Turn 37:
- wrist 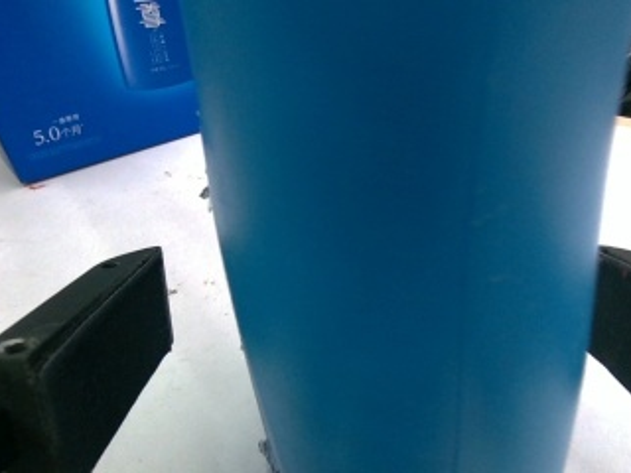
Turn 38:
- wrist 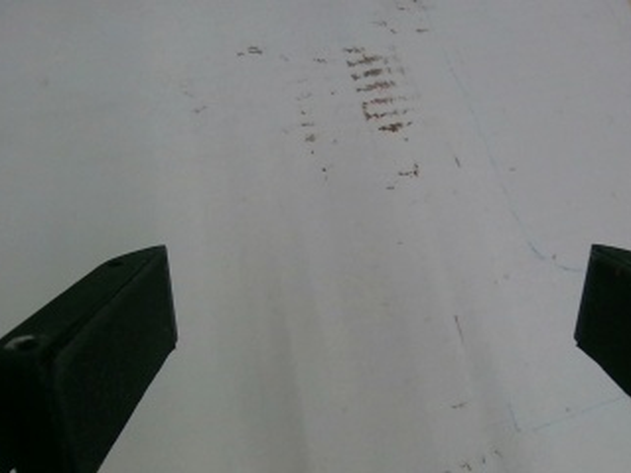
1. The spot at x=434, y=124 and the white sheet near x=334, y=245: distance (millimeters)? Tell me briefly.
My estimate is 112 mm.
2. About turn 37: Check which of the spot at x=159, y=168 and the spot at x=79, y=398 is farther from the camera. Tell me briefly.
I'd go with the spot at x=159, y=168.
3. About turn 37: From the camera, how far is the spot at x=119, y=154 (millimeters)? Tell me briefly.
Estimated at 352 mm.
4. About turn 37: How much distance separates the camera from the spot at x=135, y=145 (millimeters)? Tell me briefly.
Roughly 357 mm.
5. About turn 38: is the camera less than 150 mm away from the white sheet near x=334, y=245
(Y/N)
N
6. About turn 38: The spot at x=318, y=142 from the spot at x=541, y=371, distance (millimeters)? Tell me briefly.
Best guess: 182 mm.
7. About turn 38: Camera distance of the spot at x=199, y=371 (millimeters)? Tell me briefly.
Somewhere near 205 mm.
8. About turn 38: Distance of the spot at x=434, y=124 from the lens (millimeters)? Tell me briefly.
I'd say 280 mm.
